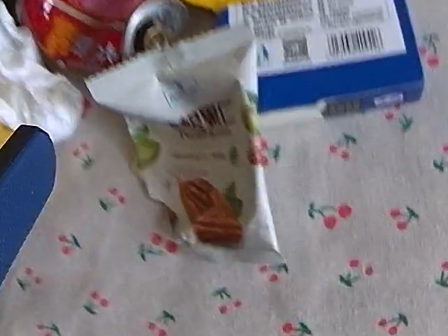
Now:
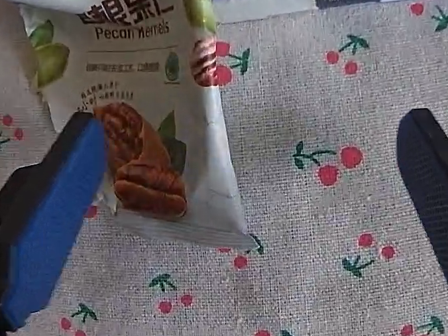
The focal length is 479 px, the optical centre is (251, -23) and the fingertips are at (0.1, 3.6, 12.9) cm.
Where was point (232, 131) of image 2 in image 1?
[269, 194]
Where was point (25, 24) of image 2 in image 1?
[129, 127]
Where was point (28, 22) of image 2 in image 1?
[131, 126]
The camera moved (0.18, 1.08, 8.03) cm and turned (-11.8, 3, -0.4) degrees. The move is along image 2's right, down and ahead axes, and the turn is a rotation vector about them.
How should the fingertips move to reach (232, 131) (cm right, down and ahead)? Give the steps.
Same point in image 1: (269, 194)
Lens distortion: too large to triangulate
Depth by eye ~ 12.8 cm
Right of the camera ~ -0.5 cm
Down from the camera ~ 4.3 cm
From the fingertips = (right, down, depth) - fingertips = (-0.5, 4.3, 12.8) - (0.1, 3.6, 12.9) = (-0.6, 0.7, -0.1) cm
Would the fingertips close on that exact spot? yes
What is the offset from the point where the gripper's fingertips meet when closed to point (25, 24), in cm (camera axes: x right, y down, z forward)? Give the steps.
Same point in image 1: (129, 127)
Lens distortion: too large to triangulate
Depth by eye ~ 13.8 cm
Right of the camera ~ -7.1 cm
Down from the camera ~ 1.5 cm
From the fingertips = (right, down, depth) - fingertips = (-7.1, 1.5, 13.8) - (0.1, 3.6, 12.9) = (-7.2, -2.1, 0.9) cm
Would the fingertips close on that exact spot? no
